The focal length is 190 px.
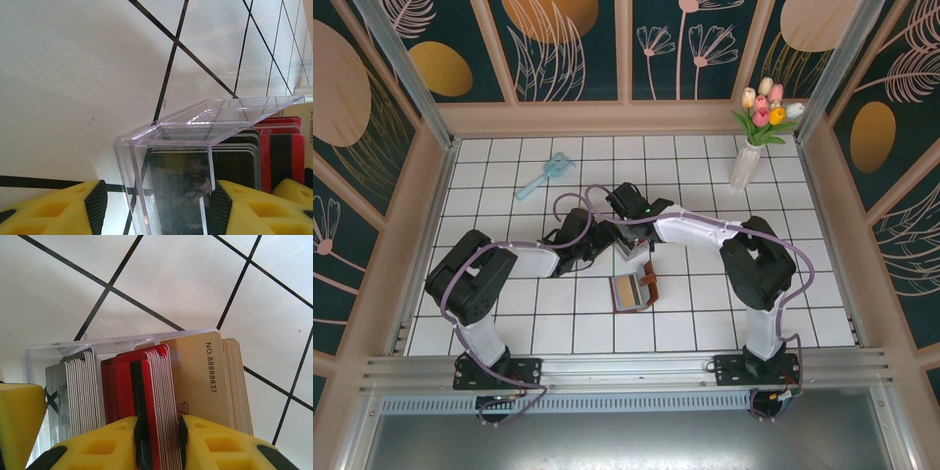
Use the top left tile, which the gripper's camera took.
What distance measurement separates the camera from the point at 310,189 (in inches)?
3.89

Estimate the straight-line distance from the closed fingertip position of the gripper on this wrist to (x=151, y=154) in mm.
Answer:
20

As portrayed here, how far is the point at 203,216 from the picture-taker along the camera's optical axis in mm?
92

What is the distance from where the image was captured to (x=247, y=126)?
3.91 inches

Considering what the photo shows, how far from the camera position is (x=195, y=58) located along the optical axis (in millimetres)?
149

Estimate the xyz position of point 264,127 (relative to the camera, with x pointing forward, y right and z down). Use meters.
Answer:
(0.113, 0.064, 0.005)

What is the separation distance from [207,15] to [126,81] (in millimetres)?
100

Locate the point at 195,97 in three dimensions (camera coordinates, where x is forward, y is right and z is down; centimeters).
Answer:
(15.2, 3.2, -1.7)

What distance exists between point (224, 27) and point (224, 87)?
0.180 ft

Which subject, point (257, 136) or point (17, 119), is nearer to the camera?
point (17, 119)

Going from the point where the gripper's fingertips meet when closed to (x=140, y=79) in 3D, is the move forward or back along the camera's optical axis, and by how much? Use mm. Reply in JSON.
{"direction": "forward", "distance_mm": 19}

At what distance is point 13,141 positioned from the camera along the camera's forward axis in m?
0.072

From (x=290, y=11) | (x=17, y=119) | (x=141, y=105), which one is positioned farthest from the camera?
(x=290, y=11)

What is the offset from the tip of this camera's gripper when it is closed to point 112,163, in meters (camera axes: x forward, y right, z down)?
(0.009, -0.024, -0.010)

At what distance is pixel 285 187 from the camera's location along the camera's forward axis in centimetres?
10.6

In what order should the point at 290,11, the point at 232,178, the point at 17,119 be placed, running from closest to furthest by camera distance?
the point at 17,119, the point at 232,178, the point at 290,11

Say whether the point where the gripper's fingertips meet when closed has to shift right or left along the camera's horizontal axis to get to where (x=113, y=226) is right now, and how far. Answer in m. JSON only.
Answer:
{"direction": "left", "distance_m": 0.024}

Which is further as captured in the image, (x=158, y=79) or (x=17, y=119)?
(x=158, y=79)

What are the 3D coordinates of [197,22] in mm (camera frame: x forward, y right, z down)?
(148, 33, -74)

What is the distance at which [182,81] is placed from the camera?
14.0 cm

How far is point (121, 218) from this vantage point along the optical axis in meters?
0.109

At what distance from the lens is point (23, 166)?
0.245ft

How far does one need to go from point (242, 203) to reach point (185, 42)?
0.366ft

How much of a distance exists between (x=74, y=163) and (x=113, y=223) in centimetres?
4.3

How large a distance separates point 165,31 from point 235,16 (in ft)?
0.361

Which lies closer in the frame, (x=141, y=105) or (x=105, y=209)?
(x=105, y=209)

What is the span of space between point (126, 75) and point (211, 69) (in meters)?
0.089
